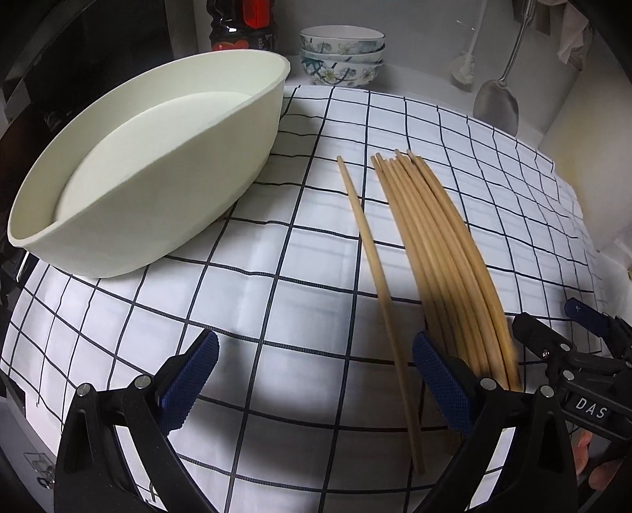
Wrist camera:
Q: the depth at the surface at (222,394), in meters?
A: 0.107 m
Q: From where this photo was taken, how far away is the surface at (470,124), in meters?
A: 0.241 m
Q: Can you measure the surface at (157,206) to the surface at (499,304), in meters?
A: 0.218 m
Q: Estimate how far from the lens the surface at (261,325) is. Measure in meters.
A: 0.127 m
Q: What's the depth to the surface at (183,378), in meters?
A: 0.072 m
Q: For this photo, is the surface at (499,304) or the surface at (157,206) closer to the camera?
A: the surface at (157,206)
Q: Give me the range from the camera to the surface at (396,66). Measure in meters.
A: 0.292 m
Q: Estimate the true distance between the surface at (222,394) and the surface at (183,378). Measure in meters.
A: 0.043 m
